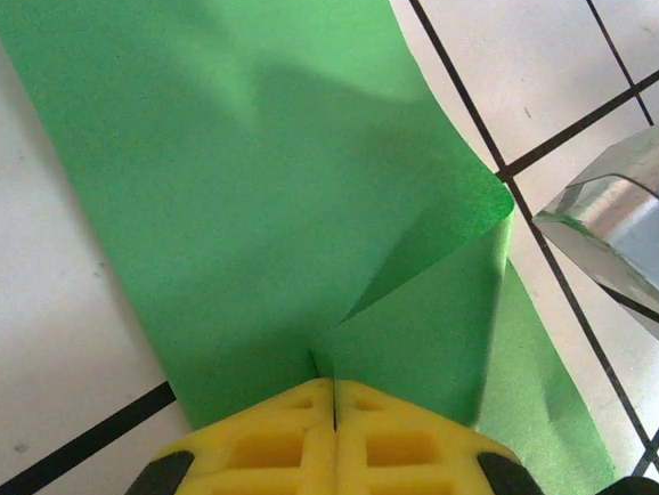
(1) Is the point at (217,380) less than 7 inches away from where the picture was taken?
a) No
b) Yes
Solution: b) Yes
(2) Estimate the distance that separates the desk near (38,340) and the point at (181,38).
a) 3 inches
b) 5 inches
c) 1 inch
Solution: a) 3 inches
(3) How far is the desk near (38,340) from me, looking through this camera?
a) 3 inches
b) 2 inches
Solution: a) 3 inches
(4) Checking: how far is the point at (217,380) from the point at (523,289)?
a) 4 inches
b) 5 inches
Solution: a) 4 inches
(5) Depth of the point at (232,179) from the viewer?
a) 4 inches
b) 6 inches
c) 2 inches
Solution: a) 4 inches
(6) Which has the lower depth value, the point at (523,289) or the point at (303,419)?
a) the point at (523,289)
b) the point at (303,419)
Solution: b) the point at (303,419)
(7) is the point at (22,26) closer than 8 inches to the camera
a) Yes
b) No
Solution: a) Yes
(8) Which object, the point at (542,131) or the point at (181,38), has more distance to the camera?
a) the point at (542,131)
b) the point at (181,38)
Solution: a) the point at (542,131)
